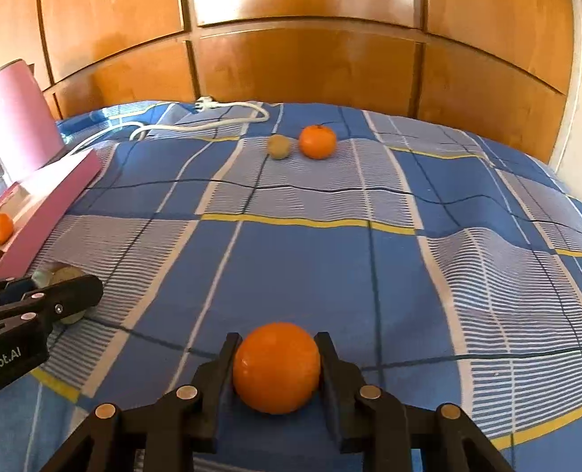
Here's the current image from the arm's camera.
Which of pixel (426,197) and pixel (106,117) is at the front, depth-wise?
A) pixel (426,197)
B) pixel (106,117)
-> A) pixel (426,197)
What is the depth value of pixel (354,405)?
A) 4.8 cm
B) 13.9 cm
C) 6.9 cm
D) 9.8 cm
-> C) 6.9 cm
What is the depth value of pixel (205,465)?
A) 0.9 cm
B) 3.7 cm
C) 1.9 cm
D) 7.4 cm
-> D) 7.4 cm
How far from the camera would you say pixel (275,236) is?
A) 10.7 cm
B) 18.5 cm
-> B) 18.5 cm
